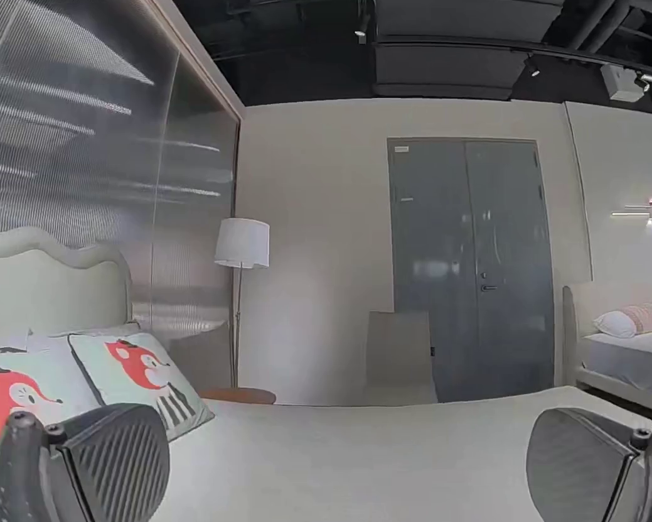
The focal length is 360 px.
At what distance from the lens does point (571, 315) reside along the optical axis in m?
2.52

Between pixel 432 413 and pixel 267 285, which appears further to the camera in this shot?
pixel 267 285

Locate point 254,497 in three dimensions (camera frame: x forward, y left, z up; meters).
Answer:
(0.663, 0.163, -0.515)

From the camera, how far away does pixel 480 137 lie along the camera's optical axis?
2932mm

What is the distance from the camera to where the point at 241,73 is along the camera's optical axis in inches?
130.47

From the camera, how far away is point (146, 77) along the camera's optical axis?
5.588 feet

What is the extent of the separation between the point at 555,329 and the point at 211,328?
2867 mm

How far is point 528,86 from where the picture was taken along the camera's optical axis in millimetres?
2943

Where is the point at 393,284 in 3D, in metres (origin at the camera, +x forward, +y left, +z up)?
(2.912, -0.559, -0.194)

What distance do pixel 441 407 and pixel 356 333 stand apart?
1684 millimetres

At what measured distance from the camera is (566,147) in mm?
2816

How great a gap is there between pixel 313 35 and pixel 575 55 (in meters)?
2.54

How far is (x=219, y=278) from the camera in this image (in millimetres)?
2741

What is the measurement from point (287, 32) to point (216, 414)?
3.61 m

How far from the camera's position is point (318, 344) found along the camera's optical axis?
291.7cm

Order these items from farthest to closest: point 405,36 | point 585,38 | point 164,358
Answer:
point 585,38, point 405,36, point 164,358

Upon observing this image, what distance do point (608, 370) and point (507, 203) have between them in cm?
165.0

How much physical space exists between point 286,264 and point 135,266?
1.49 metres

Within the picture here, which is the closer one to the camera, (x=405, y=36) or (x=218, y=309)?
(x=405, y=36)

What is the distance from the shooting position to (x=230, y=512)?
59.9 cm

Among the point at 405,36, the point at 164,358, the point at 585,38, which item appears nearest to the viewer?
the point at 164,358

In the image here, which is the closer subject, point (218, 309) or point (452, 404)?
point (452, 404)

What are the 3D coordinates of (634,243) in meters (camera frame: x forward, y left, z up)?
(2.611, -2.993, 0.135)
